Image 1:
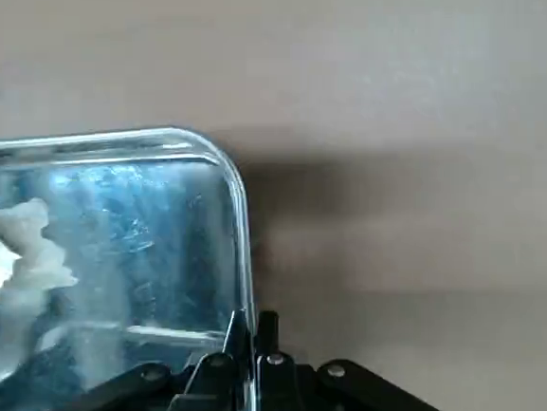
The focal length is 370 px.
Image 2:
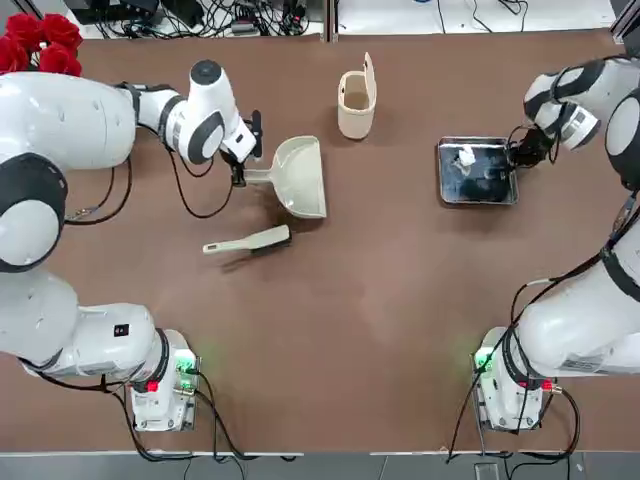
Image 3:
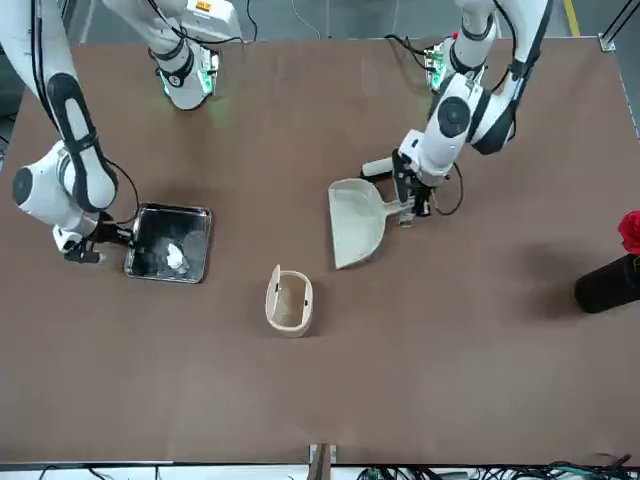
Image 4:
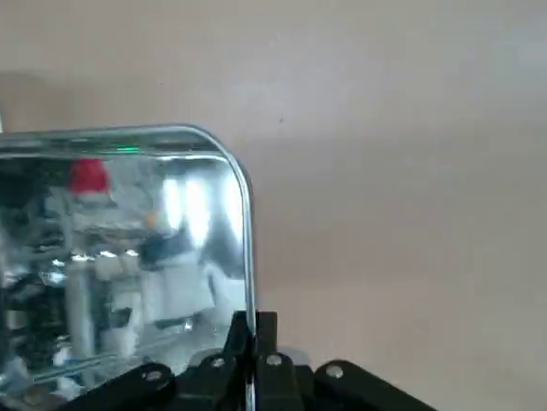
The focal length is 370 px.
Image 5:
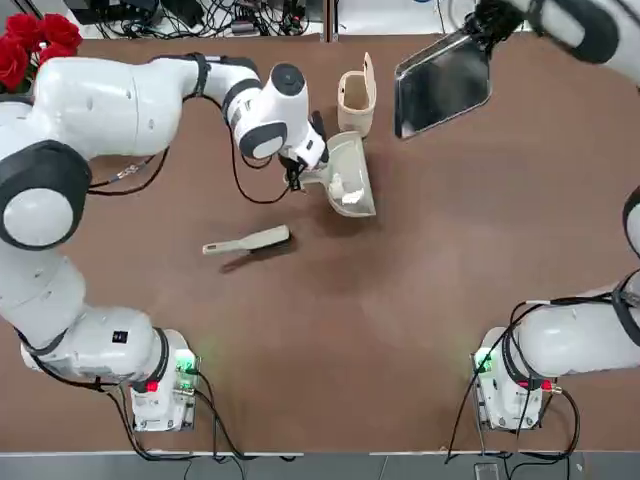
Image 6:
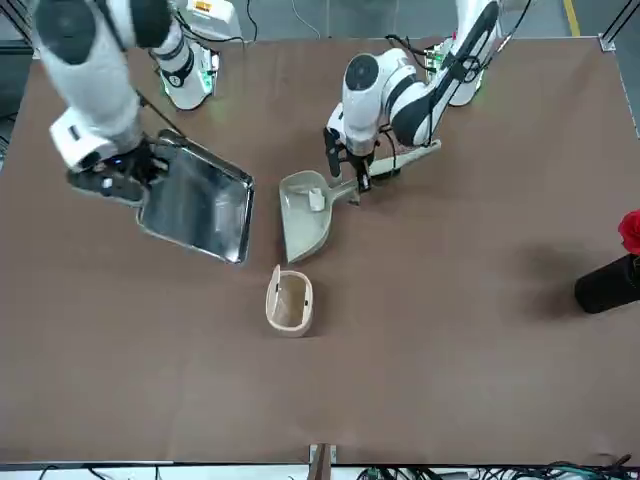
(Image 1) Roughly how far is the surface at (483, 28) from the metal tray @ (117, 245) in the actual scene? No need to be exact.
roughly 0.18 metres

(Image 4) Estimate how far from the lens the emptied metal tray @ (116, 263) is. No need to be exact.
Its depth is about 0.18 metres.

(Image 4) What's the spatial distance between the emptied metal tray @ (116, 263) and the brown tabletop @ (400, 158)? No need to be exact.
My estimate is 0.51 metres.

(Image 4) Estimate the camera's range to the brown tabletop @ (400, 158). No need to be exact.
Approximately 0.59 metres.

